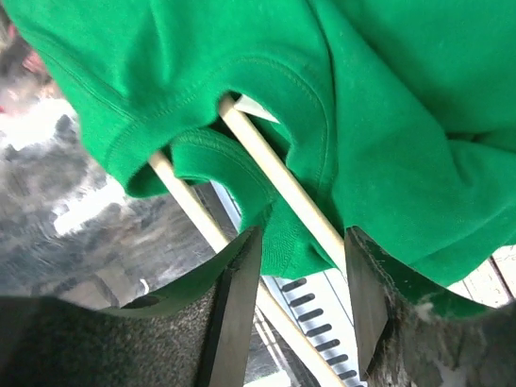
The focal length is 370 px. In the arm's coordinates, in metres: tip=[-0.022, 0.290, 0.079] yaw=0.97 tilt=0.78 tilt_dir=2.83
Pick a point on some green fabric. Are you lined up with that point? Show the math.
Green fabric: pixel (432, 86)
Spot straight below the gripper: (320, 220)
Offset right in the image ≈ 0.049 m
Offset up in the image ≈ 0.060 m
Image right, in the arm's axes = (cos(yaw), sin(yaw)) = (cos(0.97), sin(0.97)) = (0.565, 0.825)
Image up, in the arm's axes = (-sin(yaw), cos(yaw)) = (-0.825, 0.565)
Move = offset right · image right + offset up · image up = 0.049 · (0.565, 0.825) + 0.060 · (-0.825, 0.565) = (-0.022, 0.074) m
Goal = tip + move = (-0.022, 0.290) + (-0.022, 0.074) = (-0.044, 0.364) m
Distance to move = √((-0.022)² + 0.074²) = 0.077 m
Lined up (within 0.02 m)? 0.077 ≥ 0.02, so no
